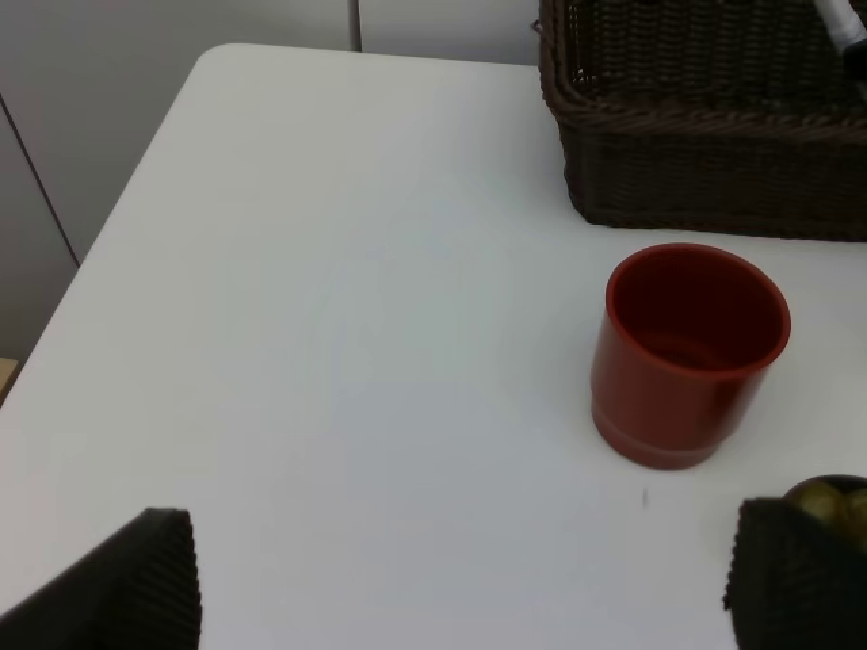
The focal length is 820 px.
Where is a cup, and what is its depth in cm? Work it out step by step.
Pixel: (691, 351)
Opposite edges: (615, 449), (732, 254)
Apparent size = sqrt((732 - 615)**2 + (449 - 254)**2) = 227 px
Real size ~ 11.0 cm
Distance = focal length * real size / apparent size = 820 * 11.0 / 227 = 39.7 cm
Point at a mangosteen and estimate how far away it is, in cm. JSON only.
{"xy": [835, 503], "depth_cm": 34.4}
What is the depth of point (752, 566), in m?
0.115
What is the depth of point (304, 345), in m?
0.452
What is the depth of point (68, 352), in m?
0.443
